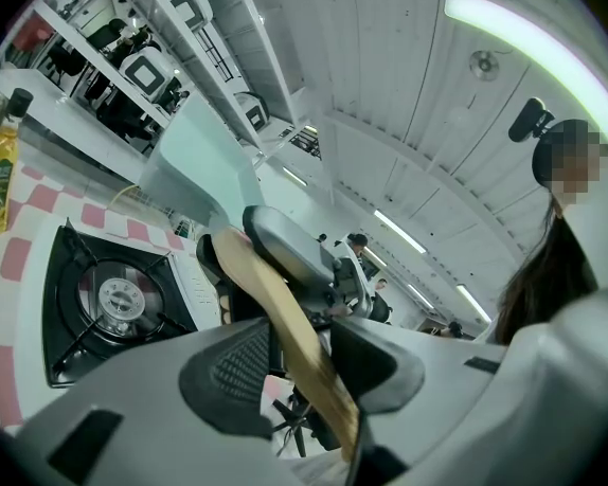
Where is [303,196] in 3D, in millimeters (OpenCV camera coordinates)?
(-15, -1439, 4802)

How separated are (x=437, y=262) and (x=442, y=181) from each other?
2393mm

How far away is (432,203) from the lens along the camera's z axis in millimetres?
2079

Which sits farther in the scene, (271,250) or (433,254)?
(433,254)

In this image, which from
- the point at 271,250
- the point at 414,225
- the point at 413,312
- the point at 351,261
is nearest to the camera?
the point at 271,250

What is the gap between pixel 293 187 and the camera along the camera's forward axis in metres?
4.87

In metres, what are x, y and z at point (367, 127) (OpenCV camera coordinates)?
(0.878, -1.600, 1.845)

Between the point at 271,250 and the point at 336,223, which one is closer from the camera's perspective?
the point at 271,250

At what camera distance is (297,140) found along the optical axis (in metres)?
4.64

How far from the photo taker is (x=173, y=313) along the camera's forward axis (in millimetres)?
200

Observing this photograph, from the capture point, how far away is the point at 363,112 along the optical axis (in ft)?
5.77

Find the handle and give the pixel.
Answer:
[294, 334]

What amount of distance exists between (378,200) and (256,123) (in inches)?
116.59

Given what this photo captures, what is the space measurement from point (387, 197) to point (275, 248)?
3.45 meters

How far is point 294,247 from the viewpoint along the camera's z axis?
9.2 cm

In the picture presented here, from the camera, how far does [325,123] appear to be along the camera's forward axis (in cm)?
220.5

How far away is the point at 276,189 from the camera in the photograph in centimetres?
491.3

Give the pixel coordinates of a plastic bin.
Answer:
(196, 171)

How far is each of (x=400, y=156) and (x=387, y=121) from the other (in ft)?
1.62
